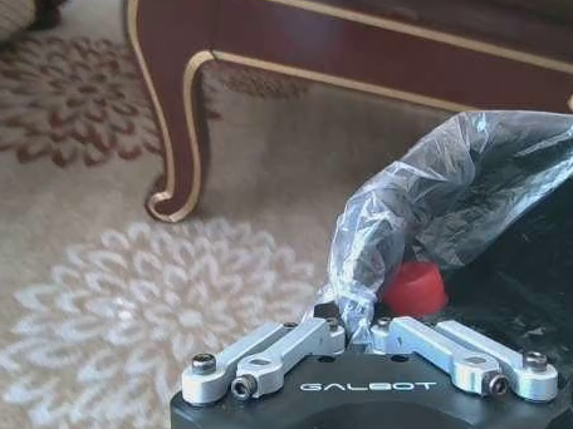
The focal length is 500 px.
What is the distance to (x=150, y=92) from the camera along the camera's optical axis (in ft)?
2.308

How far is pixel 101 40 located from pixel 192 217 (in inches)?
28.85

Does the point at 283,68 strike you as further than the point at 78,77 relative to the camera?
No

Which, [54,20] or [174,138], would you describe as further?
[54,20]

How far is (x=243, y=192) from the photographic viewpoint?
956 millimetres

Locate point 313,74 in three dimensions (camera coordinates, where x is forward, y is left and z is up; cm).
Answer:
(66.5, -3.7, 19.0)

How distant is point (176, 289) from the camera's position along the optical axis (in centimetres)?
75.1

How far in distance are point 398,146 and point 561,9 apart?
653 mm

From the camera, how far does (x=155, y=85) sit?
70.0 centimetres

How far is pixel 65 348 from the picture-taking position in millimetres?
649

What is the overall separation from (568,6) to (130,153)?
30.75 inches

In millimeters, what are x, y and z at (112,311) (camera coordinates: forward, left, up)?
(702, 237, -133)

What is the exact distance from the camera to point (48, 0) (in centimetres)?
126.8

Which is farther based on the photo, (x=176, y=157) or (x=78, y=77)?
(x=78, y=77)

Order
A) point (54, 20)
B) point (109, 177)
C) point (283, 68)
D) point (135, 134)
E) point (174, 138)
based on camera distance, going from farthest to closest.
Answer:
point (54, 20) > point (135, 134) > point (109, 177) > point (174, 138) > point (283, 68)

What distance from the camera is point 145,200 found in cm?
83.9

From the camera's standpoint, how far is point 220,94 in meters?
1.235

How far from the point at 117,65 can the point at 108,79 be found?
2.97 inches

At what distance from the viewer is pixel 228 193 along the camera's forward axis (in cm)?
94.5

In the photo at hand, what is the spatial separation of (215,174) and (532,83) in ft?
1.930

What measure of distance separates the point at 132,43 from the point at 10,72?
624 millimetres

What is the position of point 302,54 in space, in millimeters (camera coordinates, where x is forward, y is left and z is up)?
(649, -21, 212)

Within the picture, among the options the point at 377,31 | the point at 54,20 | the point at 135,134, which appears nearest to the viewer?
the point at 377,31
